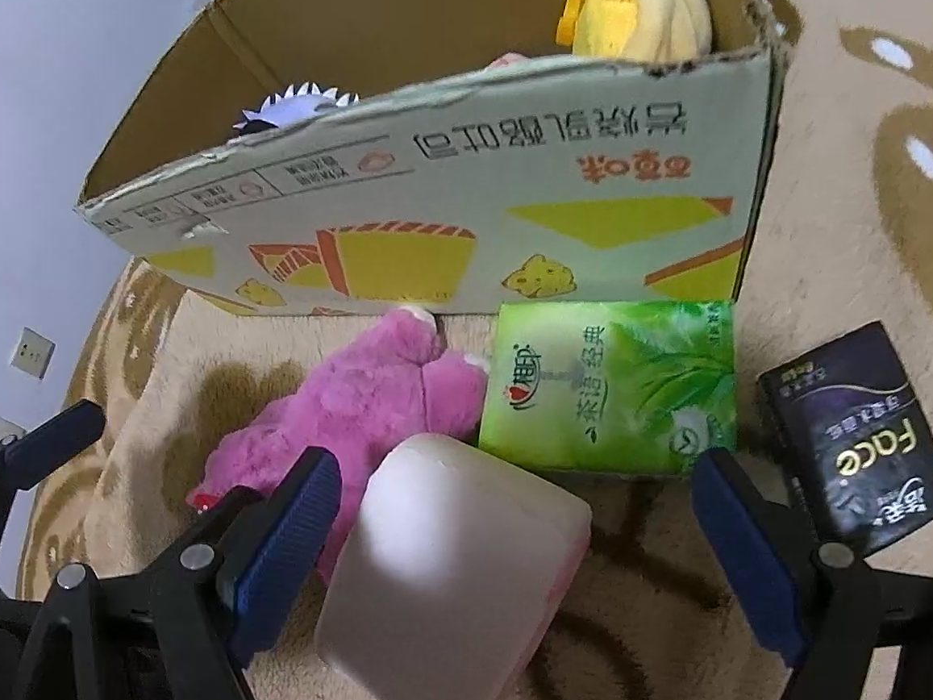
Operator: Once the picture is given a quarter turn to the left, is the pink plush positioned higher or lower than the green tissue pack?
Robot: lower
Operator: Sweeping the green tissue pack farther from the pink plush: fingers go on which side of the green tissue pack, right or left, in the camera view?
Robot: left
Operator: To get the black packet at [852, 437] out of the picture by the longest sideways route, do I slide it left or right?
Robot: left
